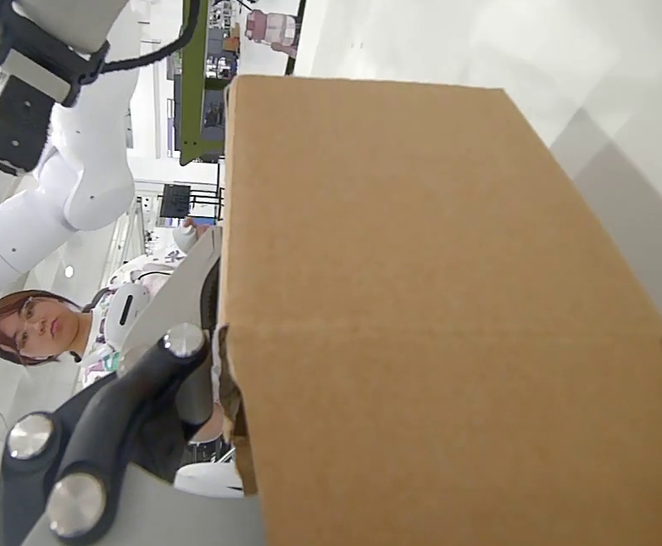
<question>I'd like the distance from the camera to the spot at pixel (329, 167). Give it in centimetres. Roughly is fine.</question>
<answer>around 9 centimeters</answer>
<question>Report the depth value at the spot at pixel (503, 3). Give it in centimetres. Roughly is fine.</question>
<answer>around 15 centimeters</answer>
<question>Can you tell if the spot at pixel (632, 168) is closer to the camera than the spot at pixel (58, 349)?</question>
<answer>yes</answer>
<question>I'm trying to figure out if the spot at pixel (139, 141) or the spot at pixel (648, 344) is closer to the camera. Which?</question>
<answer>the spot at pixel (648, 344)</answer>
